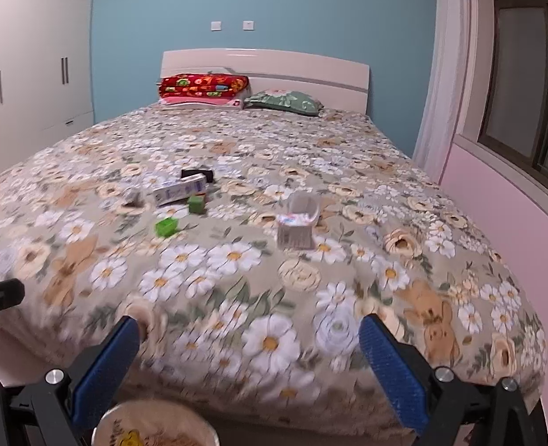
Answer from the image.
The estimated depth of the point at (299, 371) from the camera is 12 inches.
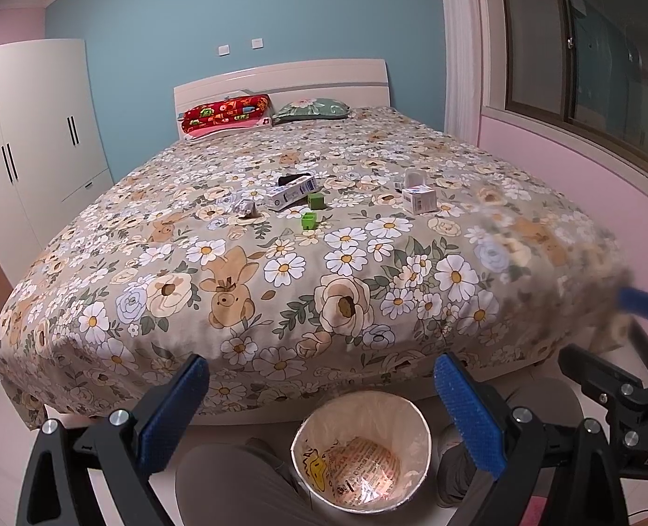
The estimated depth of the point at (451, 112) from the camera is 79 inches.
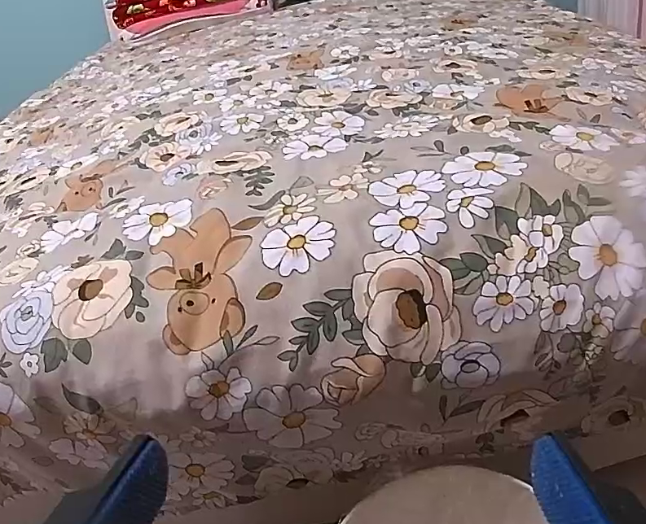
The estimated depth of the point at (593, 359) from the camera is 15 inches.
